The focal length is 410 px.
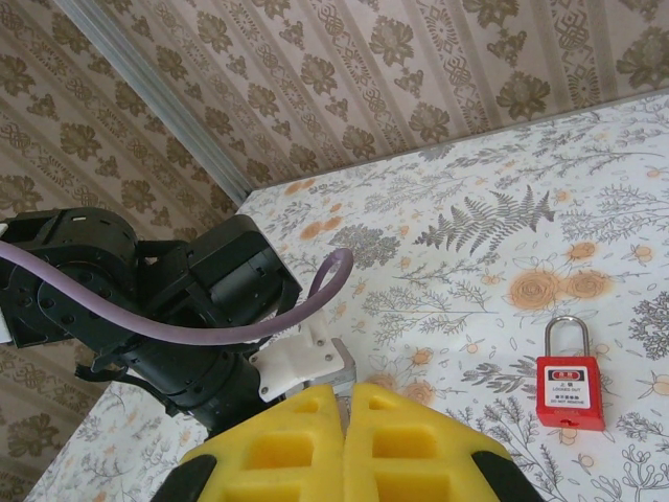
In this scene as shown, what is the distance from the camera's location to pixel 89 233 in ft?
0.76

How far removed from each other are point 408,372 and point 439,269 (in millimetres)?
125

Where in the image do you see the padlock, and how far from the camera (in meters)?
(570, 389), 0.277 meters

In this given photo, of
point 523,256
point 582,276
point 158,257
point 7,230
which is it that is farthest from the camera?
point 523,256

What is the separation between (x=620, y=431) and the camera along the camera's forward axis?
263 mm

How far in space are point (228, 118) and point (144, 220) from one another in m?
0.26

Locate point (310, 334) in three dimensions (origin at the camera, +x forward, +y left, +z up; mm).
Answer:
(344, 22, -70)

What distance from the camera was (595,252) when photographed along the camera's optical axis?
360 mm

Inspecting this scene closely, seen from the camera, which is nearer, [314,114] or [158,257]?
[158,257]

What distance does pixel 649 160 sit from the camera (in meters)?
0.40

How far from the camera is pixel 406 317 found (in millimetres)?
427

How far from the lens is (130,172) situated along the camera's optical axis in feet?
2.60

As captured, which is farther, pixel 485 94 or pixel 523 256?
pixel 485 94

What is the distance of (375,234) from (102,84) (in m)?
0.61

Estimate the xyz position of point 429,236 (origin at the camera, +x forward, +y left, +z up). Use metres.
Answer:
(0.494, -0.111, 0.017)

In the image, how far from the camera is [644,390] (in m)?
0.27

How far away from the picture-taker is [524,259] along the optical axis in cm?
39.6

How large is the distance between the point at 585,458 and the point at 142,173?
0.83 m
